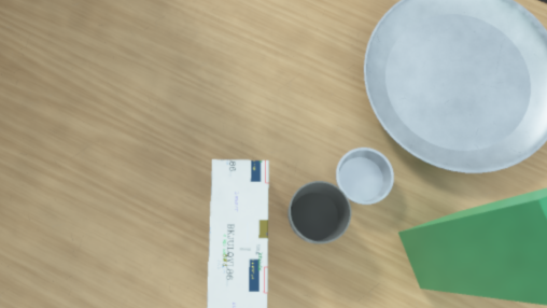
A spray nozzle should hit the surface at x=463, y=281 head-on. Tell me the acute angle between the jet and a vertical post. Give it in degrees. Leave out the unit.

90

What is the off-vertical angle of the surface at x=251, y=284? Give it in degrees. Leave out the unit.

90

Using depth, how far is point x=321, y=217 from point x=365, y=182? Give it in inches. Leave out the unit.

2

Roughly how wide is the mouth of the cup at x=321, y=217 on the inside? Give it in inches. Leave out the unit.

2

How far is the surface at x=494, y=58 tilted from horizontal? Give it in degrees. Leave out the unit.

0

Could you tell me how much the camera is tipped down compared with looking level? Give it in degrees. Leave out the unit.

77

